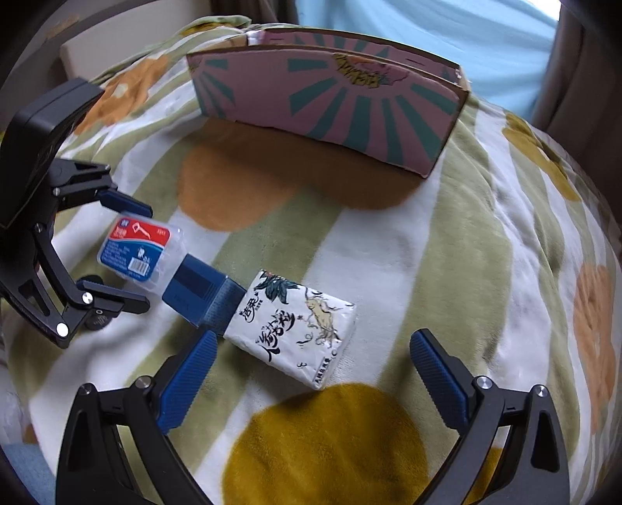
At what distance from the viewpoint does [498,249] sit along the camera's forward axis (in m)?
0.144

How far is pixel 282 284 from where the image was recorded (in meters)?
0.132

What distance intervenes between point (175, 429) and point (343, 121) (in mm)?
271

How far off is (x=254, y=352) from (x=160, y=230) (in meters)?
0.115

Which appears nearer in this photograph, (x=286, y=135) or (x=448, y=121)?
(x=448, y=121)

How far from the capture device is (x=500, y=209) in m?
0.194

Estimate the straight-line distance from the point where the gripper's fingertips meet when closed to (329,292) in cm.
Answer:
2.9

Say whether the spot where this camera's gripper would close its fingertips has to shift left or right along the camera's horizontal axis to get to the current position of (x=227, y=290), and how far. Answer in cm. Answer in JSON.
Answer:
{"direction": "left", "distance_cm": 4.9}

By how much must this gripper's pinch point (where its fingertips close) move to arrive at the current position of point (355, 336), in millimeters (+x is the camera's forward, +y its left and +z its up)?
(1, -24, -4)

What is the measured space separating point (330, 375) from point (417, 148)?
7.31 inches

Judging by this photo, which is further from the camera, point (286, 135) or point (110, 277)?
point (286, 135)

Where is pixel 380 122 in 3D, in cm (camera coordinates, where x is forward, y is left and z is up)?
(17.0, -5.8, 12.1)

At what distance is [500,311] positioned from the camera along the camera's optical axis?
12.0 cm

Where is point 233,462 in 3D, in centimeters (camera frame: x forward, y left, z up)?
(9.7, 4.5, -11.4)

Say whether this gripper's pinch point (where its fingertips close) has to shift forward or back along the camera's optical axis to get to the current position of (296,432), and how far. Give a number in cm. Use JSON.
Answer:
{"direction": "back", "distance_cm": 2.2}

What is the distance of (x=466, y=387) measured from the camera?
6.3 centimetres

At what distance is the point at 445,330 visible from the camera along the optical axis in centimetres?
12.3

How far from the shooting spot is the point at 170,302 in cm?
12.4

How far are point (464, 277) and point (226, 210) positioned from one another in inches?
7.35

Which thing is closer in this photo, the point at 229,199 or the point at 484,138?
the point at 229,199

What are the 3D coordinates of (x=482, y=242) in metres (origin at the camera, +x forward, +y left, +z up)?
(0.149, -0.132, 0.017)

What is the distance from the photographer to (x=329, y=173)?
197 mm

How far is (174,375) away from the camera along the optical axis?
2.83 inches

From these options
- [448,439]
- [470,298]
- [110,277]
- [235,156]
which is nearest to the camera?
[448,439]

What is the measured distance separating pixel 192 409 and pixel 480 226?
0.251m

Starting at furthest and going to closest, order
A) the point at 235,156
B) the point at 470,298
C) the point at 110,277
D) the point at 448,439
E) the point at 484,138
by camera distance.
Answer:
the point at 484,138, the point at 235,156, the point at 110,277, the point at 470,298, the point at 448,439

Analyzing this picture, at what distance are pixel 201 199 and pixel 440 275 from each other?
0.198 meters
